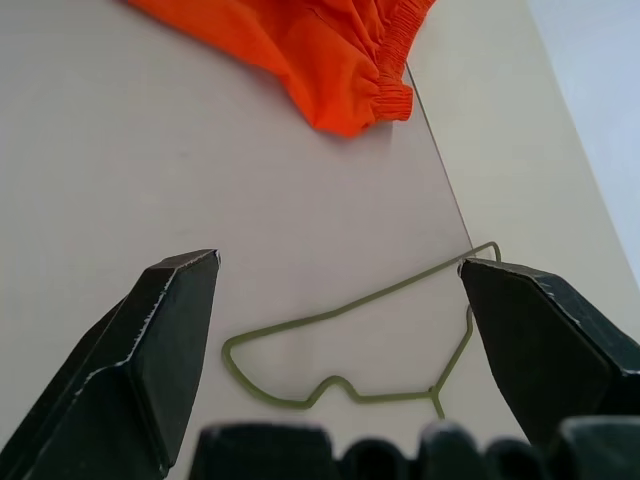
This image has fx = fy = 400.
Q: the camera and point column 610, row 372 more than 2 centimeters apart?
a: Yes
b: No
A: a
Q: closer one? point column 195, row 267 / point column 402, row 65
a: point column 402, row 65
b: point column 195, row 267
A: b
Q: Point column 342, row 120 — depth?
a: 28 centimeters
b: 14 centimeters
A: a
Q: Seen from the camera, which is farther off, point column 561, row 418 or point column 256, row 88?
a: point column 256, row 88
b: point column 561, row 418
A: a
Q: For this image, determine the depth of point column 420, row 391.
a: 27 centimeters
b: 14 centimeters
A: a
